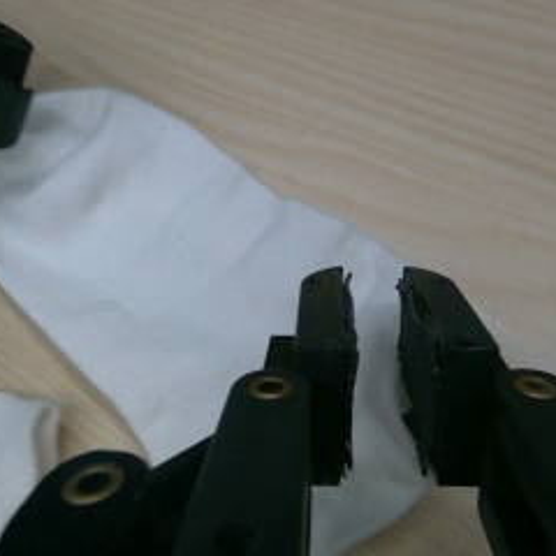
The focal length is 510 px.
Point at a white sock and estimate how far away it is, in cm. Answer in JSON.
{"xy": [149, 253], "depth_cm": 16.2}
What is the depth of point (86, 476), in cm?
5.7
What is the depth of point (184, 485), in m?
0.06
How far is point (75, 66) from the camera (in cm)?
21.0
